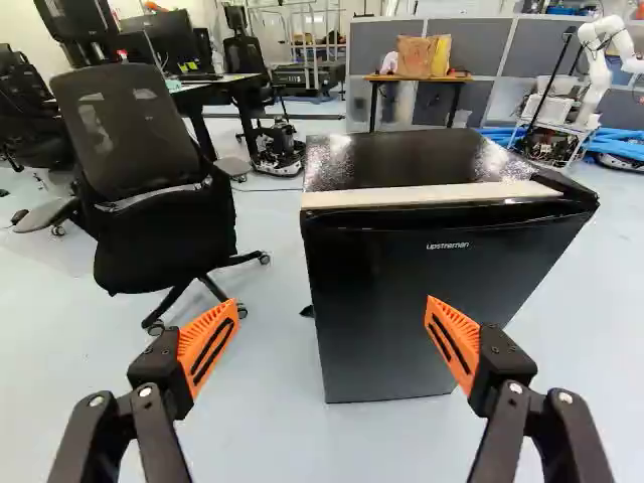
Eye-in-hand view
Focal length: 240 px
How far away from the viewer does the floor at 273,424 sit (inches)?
32.5 inches, roughly.
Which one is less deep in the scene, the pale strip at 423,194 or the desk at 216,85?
The pale strip is closer to the camera.
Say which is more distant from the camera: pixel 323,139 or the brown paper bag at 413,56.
The brown paper bag at 413,56, it's more distant.
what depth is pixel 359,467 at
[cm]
It's 73.4 centimetres away.
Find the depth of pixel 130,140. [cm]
Estimated at 76.6 centimetres.
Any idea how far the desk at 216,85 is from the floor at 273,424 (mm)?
Roughly 2187 millimetres in a straight line.
